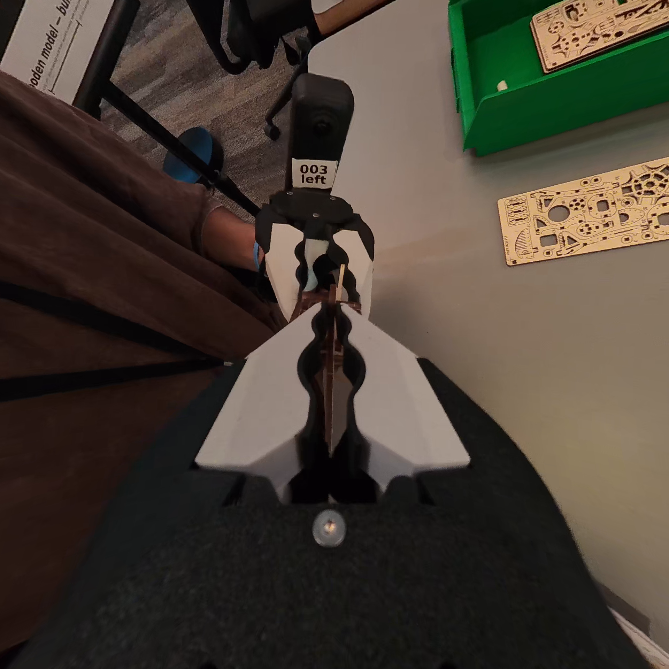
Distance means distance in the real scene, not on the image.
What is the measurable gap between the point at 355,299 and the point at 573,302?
290 millimetres

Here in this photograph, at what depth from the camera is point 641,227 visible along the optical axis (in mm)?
302

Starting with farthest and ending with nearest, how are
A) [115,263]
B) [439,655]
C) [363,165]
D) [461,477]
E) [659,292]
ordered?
1. [363,165]
2. [659,292]
3. [115,263]
4. [461,477]
5. [439,655]

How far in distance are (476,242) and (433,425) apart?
0.366 meters

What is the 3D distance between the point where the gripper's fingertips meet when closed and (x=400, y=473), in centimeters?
10.1

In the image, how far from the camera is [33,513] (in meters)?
0.203

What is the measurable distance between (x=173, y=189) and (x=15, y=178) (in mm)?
167

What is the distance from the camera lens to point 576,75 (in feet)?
0.873

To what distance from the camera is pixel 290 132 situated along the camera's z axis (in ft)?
0.707

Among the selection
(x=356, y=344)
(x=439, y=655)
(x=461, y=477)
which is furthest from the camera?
(x=356, y=344)

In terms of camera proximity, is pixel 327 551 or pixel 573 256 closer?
pixel 327 551

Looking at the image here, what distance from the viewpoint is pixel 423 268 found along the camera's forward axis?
39.0cm

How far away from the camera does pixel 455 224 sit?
0.381 metres

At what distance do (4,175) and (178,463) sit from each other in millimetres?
310

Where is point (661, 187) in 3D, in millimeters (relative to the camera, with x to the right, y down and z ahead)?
(349, -157, 300)

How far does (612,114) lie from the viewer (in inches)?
12.65

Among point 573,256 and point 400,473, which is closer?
point 400,473

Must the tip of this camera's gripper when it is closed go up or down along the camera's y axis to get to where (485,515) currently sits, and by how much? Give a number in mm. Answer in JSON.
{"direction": "down", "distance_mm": 50}

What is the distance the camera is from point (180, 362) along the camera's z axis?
311 mm

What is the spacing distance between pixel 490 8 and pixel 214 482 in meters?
0.603

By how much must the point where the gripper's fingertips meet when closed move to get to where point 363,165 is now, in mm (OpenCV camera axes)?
(48, -254, 296)

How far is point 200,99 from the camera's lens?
168.7 cm

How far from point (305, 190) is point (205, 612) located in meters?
0.282

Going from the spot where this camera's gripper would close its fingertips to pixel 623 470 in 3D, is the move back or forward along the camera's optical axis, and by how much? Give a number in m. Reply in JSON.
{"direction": "forward", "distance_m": 0.131}

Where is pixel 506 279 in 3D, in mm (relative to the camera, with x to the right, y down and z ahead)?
(214, -68, 348)

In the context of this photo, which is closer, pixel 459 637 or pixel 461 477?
pixel 459 637

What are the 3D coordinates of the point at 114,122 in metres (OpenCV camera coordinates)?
(-1.589, -1.533, 2.027)
